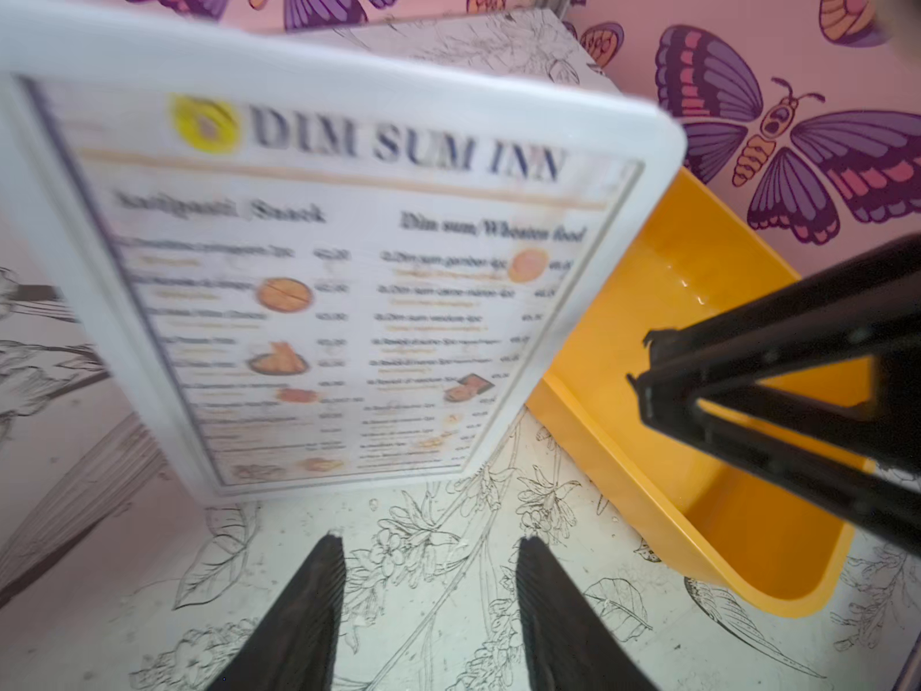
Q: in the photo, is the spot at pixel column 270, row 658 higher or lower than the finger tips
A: lower
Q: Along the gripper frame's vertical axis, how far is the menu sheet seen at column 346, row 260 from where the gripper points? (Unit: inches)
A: 2.2in up
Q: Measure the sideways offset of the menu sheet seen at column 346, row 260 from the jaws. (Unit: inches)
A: 1.0in to the left
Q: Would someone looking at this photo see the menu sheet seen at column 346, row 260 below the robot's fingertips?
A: no
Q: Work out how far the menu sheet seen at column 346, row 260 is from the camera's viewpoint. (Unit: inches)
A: approx. 4.5in
